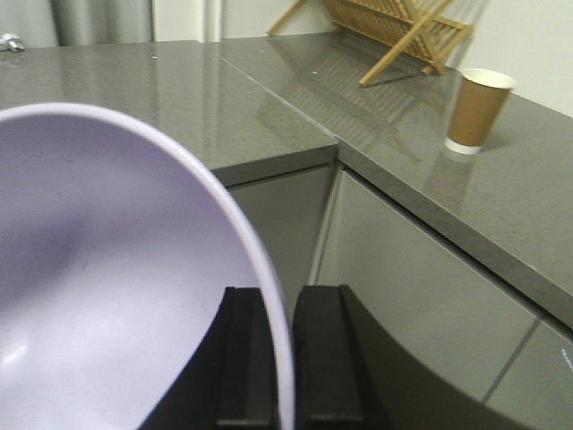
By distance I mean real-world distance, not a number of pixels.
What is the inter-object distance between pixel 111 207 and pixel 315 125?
0.731 m

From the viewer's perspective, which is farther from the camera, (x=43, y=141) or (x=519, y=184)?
(x=519, y=184)

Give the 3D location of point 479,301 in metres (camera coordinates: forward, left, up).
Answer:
(0.654, -0.280, -0.150)

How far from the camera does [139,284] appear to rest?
0.495 feet

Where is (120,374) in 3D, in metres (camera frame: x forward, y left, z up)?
(0.148, 0.055, -0.058)

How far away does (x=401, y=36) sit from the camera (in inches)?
44.73

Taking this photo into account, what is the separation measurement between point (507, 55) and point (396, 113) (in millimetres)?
430

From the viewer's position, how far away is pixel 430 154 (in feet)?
2.592

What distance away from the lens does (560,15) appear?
1.015 m

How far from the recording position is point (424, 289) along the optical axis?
0.736 metres

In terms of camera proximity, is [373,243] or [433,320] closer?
[433,320]

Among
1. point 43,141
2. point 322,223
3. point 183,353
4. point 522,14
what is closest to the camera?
point 43,141

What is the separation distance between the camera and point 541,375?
1.979ft

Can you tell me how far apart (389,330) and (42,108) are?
0.794 metres

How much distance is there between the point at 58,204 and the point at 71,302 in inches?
1.41

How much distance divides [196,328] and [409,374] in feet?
0.282

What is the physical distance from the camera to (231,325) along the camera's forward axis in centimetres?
9.3

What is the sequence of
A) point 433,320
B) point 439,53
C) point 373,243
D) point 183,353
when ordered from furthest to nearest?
point 439,53, point 373,243, point 433,320, point 183,353

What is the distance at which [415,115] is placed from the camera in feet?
3.076

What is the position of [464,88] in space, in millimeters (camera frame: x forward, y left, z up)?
(751, -296, 187)

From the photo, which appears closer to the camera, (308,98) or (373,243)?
(373,243)

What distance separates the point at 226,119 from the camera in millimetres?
847

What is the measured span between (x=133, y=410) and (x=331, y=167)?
721mm
